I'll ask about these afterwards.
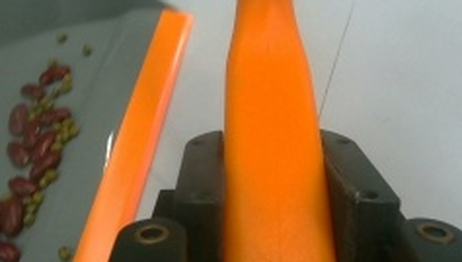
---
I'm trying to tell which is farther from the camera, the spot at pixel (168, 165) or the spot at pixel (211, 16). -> Probably the spot at pixel (211, 16).
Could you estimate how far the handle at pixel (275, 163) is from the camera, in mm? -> Estimated at 90 mm.
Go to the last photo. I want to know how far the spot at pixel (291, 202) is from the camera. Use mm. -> Approximately 85 mm.
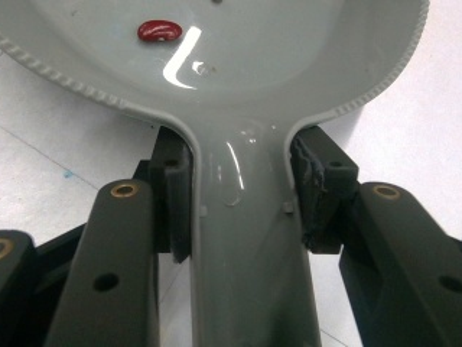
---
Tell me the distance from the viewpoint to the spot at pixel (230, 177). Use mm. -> Looks like 86 mm.
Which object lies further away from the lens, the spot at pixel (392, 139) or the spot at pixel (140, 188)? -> I think the spot at pixel (392, 139).
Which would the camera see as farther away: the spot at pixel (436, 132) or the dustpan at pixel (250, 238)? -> The spot at pixel (436, 132) is the farther one.
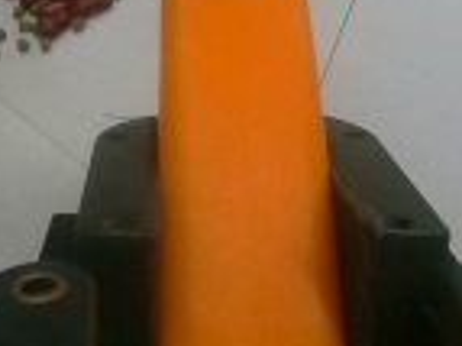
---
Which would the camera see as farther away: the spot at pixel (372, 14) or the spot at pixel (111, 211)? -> The spot at pixel (372, 14) is deeper.
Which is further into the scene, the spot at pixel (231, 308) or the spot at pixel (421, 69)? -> The spot at pixel (421, 69) is the farther one.
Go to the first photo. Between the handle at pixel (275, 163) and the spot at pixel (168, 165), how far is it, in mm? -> Straight line: 104 mm.
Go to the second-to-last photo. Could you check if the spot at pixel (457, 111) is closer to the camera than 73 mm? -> nope
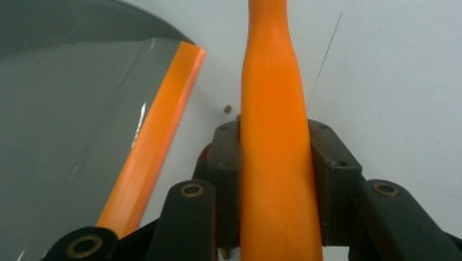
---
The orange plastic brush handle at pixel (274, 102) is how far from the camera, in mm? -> It's about 99 mm away.
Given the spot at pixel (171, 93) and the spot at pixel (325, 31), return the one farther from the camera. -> The spot at pixel (325, 31) is further.
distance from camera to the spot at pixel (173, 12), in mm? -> It's roughly 210 mm from the lens.
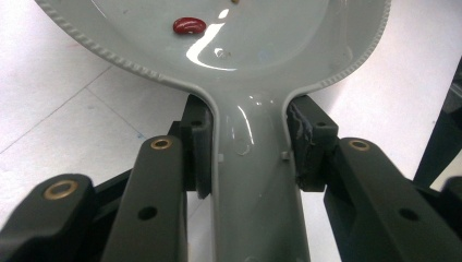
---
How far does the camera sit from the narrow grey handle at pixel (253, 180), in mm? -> 80 mm.
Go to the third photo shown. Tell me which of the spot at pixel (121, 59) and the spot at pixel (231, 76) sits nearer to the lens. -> The spot at pixel (231, 76) is nearer.
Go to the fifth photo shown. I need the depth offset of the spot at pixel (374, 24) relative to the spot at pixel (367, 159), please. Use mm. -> The spot at pixel (374, 24) is farther by 42 mm.
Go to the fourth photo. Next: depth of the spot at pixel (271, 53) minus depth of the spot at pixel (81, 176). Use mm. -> I'd say -37 mm.
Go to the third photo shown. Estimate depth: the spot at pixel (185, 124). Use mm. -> It's 93 mm away.
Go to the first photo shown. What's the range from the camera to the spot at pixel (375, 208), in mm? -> Looks like 73 mm.
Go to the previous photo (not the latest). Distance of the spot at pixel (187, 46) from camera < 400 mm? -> yep
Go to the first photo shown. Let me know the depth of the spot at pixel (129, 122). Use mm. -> Its depth is about 190 mm.
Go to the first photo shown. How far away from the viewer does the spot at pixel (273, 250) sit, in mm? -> It's 78 mm away.
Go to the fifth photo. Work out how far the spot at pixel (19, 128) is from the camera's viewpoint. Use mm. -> The spot at pixel (19, 128) sits about 121 mm away.
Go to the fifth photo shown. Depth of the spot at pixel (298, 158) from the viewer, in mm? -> It's 80 mm away.
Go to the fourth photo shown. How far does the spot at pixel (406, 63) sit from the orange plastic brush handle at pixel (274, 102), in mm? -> About 149 mm apart.
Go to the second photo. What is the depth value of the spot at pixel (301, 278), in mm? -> Around 77 mm.
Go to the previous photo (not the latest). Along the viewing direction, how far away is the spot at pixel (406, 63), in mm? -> The depth is 194 mm.
